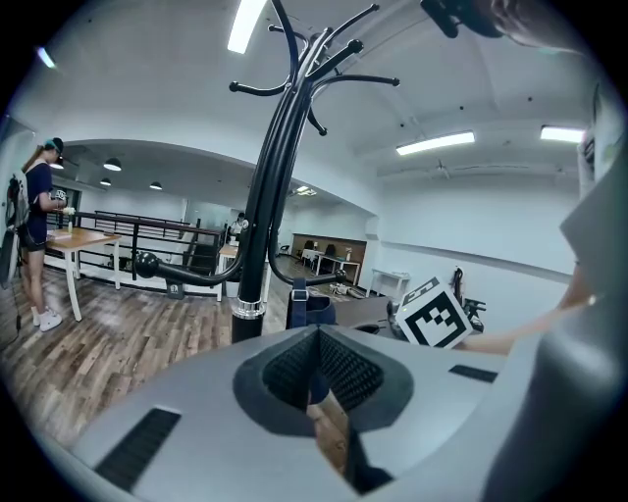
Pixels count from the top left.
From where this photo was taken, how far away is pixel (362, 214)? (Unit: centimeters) Its depth is about 398.6 centimeters.
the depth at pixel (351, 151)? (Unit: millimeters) I'd say 2953 millimeters.
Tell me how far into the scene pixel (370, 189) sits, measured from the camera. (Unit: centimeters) 335.4 centimeters or so.
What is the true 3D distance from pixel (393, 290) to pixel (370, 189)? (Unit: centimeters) My estimate is 248.0 centimeters.
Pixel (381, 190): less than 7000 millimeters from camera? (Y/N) Y
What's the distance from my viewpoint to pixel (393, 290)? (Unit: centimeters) About 310.2 centimeters from the camera.
